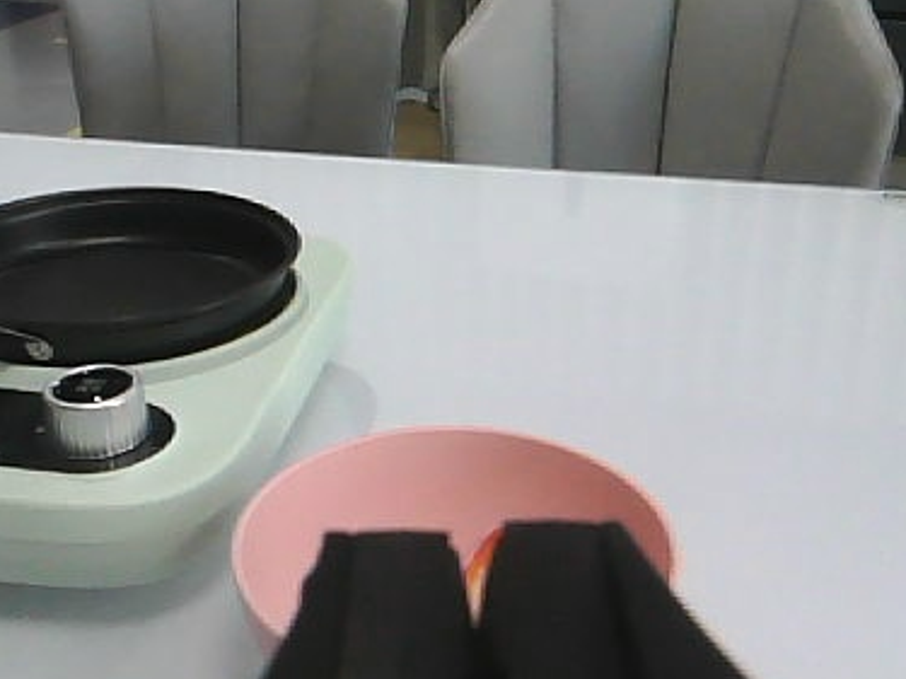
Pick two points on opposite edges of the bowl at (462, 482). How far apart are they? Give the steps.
True size ≈ 13.4 cm
Edges: (232, 552), (638, 487)
Apparent size = √((638 − 232)² + (552 − 487)²) = 411 px
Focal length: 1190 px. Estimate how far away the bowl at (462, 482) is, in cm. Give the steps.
Distance from the camera = focal length × true size ÷ apparent size = 1190 × 13.4 ÷ 411 = 38.8 cm
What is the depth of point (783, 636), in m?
0.411
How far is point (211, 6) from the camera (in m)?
1.783
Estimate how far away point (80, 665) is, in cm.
38.8
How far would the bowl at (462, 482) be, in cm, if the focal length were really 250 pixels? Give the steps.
Distance from the camera = focal length × true size ÷ apparent size = 250 × 13.4 ÷ 411 = 8.2 cm
